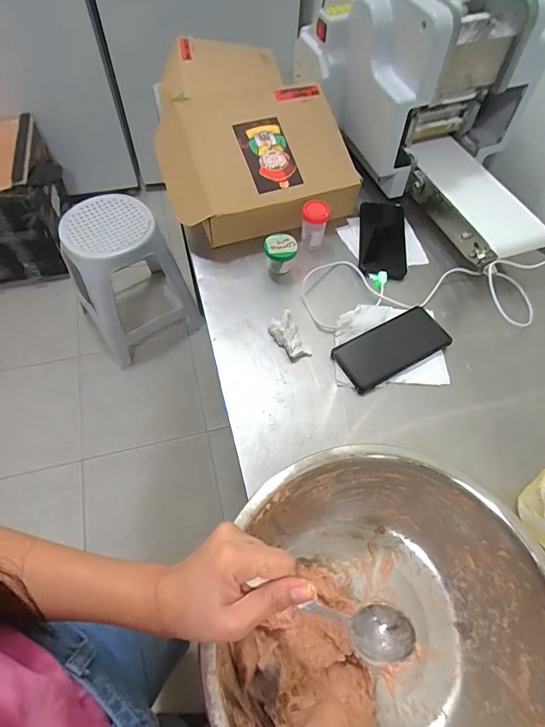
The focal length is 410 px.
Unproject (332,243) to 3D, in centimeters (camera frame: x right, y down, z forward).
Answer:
(10.1, -20.1, 69.6)

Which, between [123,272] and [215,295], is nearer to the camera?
[215,295]

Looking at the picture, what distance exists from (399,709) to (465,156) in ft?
2.559

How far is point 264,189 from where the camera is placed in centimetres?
64.2

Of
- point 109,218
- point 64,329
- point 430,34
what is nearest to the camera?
point 430,34

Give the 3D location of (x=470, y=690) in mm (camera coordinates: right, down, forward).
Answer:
(187, 309, 392)

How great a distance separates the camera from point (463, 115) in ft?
2.275

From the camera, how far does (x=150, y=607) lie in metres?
0.292

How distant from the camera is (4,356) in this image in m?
1.474

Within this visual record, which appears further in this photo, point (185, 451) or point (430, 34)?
point (185, 451)

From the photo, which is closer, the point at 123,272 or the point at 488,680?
the point at 488,680

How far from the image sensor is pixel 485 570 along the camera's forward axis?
40.7 centimetres

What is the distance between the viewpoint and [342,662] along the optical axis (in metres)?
0.375

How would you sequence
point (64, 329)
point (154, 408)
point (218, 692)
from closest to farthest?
point (218, 692) < point (154, 408) < point (64, 329)

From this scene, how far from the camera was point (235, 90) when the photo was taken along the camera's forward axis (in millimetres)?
869

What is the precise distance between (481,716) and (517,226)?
60.3cm

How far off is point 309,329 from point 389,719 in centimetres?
44.6

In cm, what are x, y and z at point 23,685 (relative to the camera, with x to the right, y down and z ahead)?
(-13.1, 17.0, 21.8)

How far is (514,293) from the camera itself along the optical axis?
2.163ft

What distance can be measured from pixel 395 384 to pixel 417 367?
39 millimetres

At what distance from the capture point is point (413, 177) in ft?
2.298

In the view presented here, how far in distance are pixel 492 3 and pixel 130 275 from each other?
139.2 cm

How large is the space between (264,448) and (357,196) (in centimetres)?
45.1
